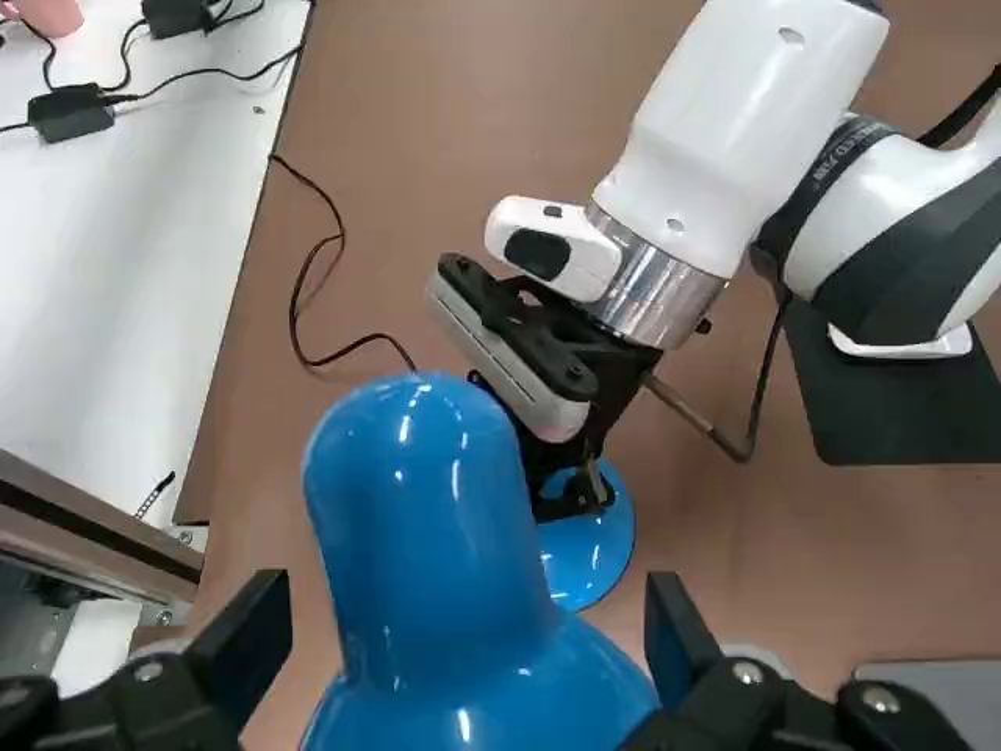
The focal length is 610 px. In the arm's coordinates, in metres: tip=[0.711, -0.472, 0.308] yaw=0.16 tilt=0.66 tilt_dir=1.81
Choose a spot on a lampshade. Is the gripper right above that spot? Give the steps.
Lampshade: pixel (448, 579)
Where the gripper would land: (471, 581)
Error right in the image ≈ -0.003 m
Error up in the image ≈ -0.004 m
Image right, in the arm's axes = (cos(yaw), sin(yaw)) = (cos(0.16), sin(0.16)) = (0.987, 0.159)
Image up, in the arm's axes = (-sin(yaw), cos(yaw)) = (-0.159, 0.987)
Move = error right * image right + error up * image up = -0.003 * (0.987, 0.159) + (-0.004) * (-0.159, 0.987) = (-0.002, -0.004) m
Target = tip + move = (0.711, -0.472) + (-0.002, -0.004) = (0.709, -0.476) m
Length of the move = sqrt((-0.002)^2 + (-0.004)^2) = 0.004 m
Lined up (within 0.02 m)? 0.004 < 0.02, so yes
